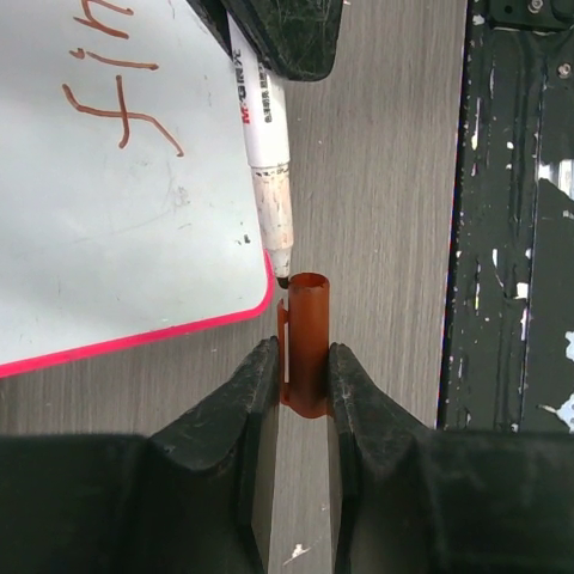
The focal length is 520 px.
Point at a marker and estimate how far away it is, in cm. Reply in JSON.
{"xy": [261, 90], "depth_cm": 10.8}
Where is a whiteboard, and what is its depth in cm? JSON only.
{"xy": [31, 227], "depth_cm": 25.0}
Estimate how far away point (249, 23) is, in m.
0.098
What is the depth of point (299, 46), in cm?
10.2
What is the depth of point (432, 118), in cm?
40.2
